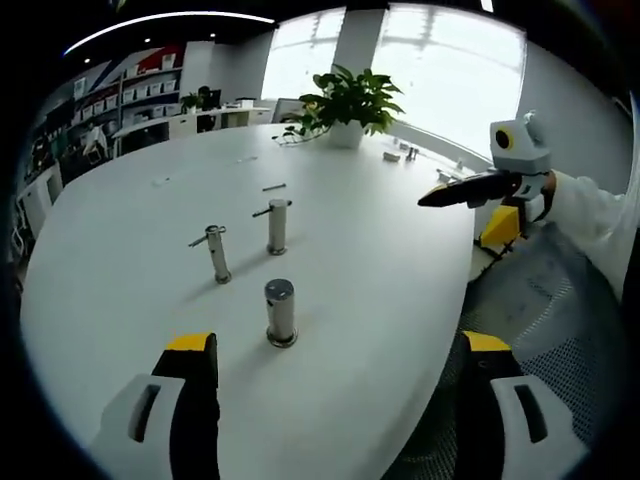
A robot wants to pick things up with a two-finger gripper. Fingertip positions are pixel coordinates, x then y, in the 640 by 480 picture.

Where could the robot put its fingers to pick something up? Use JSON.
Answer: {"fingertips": [[250, 242], [295, 214]]}

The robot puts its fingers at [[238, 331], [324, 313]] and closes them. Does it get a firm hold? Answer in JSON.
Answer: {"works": true}

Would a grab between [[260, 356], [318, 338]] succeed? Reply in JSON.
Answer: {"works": false, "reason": "misses"}

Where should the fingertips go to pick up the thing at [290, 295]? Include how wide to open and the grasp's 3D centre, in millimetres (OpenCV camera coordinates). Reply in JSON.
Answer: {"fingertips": [[252, 314], [308, 315]], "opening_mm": 42, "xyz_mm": [-40, 52, 146]}

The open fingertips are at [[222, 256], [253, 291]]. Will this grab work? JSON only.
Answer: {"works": false, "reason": "finger_hits_object"}

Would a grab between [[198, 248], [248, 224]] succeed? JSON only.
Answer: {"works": false, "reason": "slips"}

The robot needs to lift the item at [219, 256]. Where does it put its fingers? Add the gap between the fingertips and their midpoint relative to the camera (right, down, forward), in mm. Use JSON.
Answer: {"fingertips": [[200, 247], [239, 261]], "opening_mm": 50, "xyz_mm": [-111, 10, 183]}

